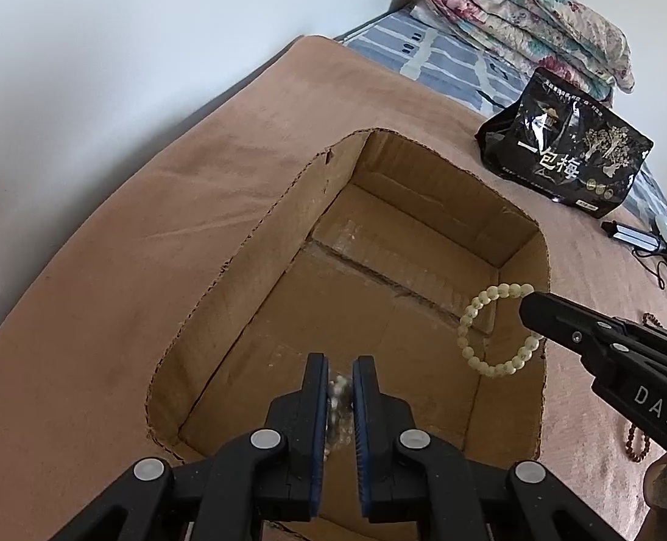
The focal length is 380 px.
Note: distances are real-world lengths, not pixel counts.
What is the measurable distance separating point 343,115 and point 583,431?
39.7 centimetres

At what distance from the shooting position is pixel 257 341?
21.3 centimetres

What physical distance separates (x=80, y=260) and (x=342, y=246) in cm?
18.5

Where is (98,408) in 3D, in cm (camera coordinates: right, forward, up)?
(-12.8, 16.6, -7.5)

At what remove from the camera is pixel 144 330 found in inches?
7.87

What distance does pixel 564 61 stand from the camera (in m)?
0.853

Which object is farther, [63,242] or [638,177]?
[638,177]

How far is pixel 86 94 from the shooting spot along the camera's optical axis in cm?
19.3

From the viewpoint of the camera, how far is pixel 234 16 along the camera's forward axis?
306 millimetres

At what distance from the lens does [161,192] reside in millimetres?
259

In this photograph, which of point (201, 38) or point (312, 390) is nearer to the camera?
point (312, 390)

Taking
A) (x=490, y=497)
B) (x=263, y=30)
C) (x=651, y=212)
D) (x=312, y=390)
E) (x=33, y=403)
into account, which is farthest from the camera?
(x=651, y=212)

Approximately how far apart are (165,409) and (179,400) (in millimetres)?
14

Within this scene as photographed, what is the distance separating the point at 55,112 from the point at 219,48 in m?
0.200

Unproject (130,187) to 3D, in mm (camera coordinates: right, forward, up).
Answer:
(-155, 252, 63)

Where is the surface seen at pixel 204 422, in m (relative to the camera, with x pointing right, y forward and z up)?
(-0.067, 0.177, -0.079)

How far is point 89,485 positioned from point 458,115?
0.573 meters

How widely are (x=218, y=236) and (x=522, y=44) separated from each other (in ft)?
3.574

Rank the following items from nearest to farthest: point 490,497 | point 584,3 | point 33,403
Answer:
point 490,497 → point 33,403 → point 584,3

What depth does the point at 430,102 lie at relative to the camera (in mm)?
485

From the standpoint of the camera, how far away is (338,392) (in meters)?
0.113

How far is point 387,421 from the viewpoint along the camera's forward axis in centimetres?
8.6

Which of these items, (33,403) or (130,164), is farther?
(130,164)
